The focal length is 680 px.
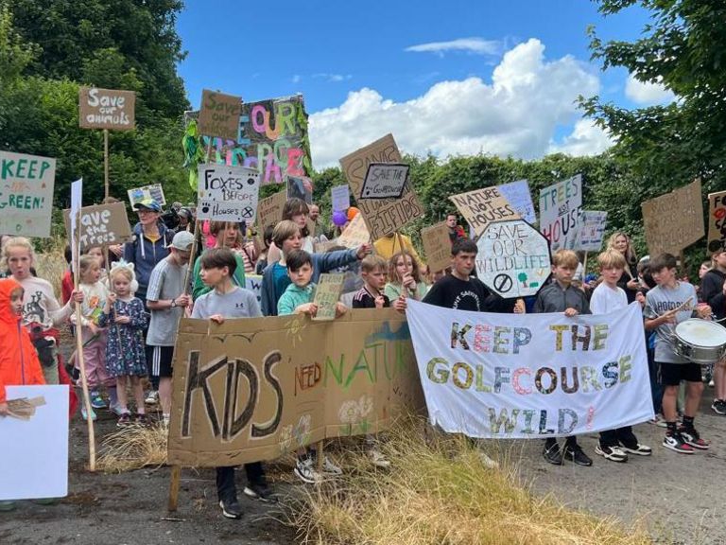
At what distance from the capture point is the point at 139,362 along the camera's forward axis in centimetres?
650

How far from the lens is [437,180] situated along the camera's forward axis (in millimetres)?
19067

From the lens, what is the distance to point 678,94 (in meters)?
10.7

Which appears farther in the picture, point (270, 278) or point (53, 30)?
point (53, 30)

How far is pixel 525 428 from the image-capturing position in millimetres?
5605

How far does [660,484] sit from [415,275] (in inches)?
108

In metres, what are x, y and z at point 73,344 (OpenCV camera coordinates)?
(-4.19, 1.05, 9.77)

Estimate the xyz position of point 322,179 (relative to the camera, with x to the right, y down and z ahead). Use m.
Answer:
(-1.57, -3.62, 26.44)

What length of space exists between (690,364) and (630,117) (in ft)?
20.5

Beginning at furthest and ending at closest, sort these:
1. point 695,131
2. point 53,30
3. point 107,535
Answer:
point 53,30, point 695,131, point 107,535

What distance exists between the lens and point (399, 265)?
6.05 m

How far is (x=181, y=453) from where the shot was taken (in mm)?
4059

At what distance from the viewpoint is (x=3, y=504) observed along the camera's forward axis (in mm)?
4394

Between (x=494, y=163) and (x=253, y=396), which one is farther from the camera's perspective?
(x=494, y=163)

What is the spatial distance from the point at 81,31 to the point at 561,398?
30.1 metres

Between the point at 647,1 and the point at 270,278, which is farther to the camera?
the point at 647,1

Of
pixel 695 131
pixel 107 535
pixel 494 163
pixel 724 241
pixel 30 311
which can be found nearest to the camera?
pixel 107 535

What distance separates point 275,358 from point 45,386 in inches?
57.7

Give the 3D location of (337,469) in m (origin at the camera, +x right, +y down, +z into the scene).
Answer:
(-0.19, 1.44, 4.97)

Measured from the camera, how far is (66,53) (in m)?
30.1

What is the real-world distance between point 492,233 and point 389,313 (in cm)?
144

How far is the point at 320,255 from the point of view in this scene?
236 inches

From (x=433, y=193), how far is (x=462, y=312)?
46.3 ft
